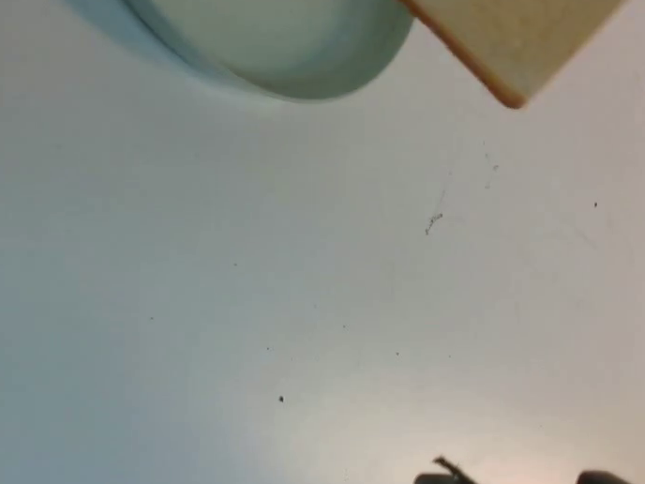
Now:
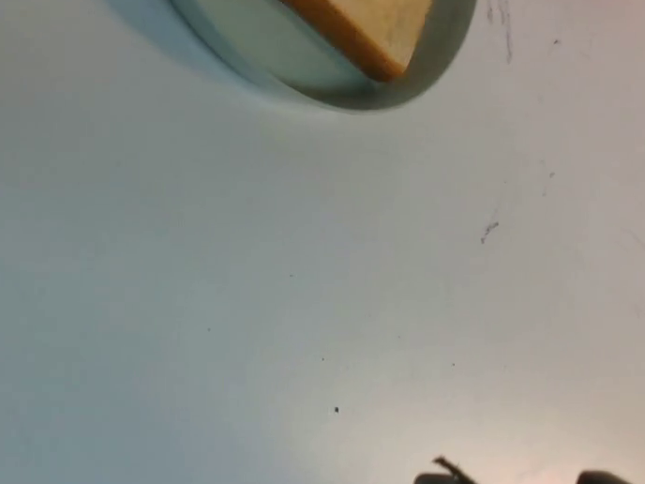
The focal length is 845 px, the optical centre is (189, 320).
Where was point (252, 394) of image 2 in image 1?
[198, 385]
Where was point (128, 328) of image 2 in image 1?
[70, 318]
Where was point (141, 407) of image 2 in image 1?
[83, 399]
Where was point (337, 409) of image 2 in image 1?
[281, 399]
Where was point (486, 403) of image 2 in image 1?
[431, 394]
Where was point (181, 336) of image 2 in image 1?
[125, 326]
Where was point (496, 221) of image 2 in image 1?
[441, 213]
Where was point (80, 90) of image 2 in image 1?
[18, 73]
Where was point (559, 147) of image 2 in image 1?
[503, 141]
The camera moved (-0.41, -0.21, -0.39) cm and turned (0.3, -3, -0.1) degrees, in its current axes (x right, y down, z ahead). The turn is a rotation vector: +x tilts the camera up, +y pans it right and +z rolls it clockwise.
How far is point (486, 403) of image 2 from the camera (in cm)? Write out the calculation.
In image 1: (431, 394)
Lens distortion: small
With the camera's turn undone = (431, 394) rotated by (-0.3, 3, 0.1) degrees = (480, 400)
Parallax in x = 480 - 486 = -6 px, too small to triangulate
Estimated depth ≈ 38.6 cm
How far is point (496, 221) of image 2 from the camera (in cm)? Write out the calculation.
In image 1: (441, 213)
Lens distortion: small
With the camera's turn undone = (441, 213) rotated by (-0.3, 3, 0.1) degrees = (490, 216)
Parallax in x = 490 - 496 = -6 px, too small to triangulate
Estimated depth ≈ 39.6 cm
